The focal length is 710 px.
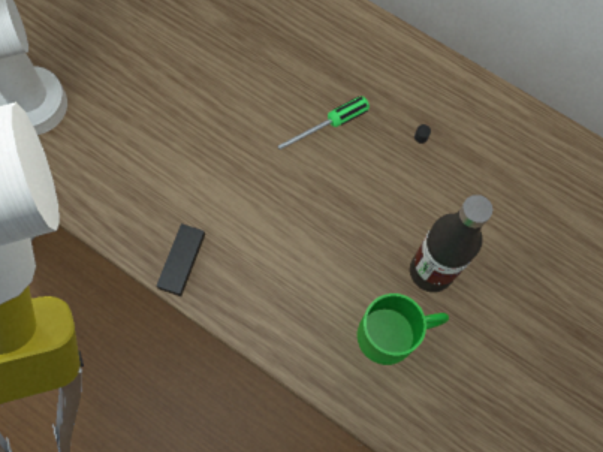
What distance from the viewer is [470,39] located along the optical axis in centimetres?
128.8

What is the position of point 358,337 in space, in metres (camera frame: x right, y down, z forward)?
(0.072, 0.141, 0.902)

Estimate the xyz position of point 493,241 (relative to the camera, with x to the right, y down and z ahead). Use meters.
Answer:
(0.258, 0.021, 0.965)

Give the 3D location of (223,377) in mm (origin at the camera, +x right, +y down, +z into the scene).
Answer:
(-185, 361, 1689)

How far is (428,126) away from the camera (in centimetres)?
99.7

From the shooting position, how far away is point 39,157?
406 mm

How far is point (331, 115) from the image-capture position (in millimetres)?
996

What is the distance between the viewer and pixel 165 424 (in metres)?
1.649

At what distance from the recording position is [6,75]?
34.78 inches

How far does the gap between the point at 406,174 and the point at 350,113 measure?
4.54 inches

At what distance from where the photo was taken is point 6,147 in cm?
35.5

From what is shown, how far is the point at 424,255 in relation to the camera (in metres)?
0.856

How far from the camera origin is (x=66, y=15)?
1064 millimetres
